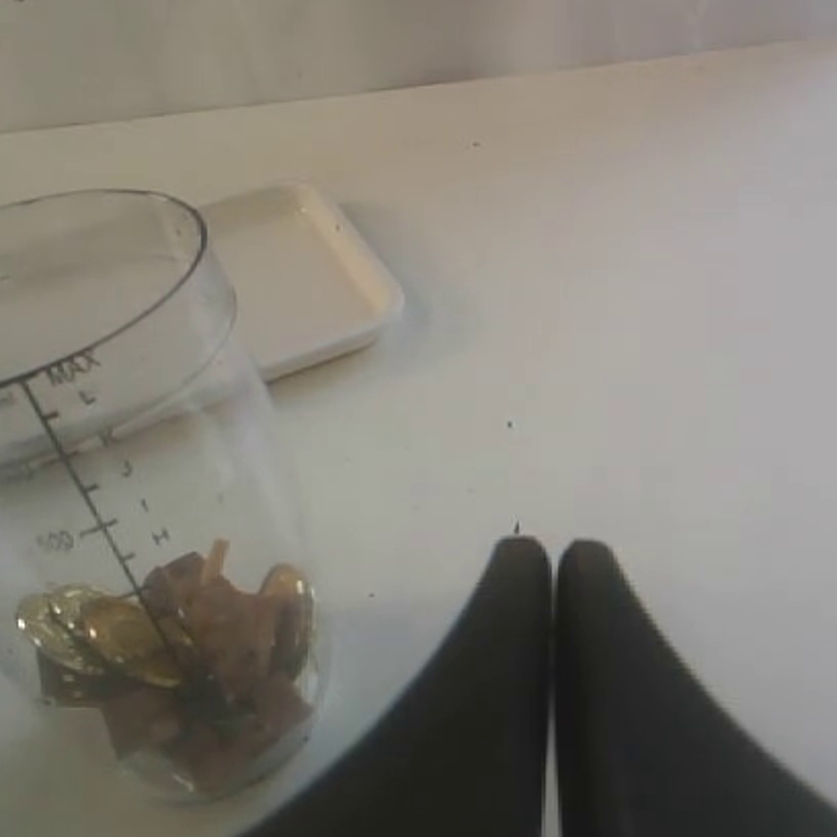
Input: The white tray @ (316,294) sideways from the fingers: how far (millimetres)?
Output: 109 millimetres left
Input: The measuring cup sideways from the fingers: how far (millimetres)?
Output: 92 millimetres left
Input: How much farther forward along the approach axis is the white tray than the fingertips (millimetres)?
Output: around 390 millimetres
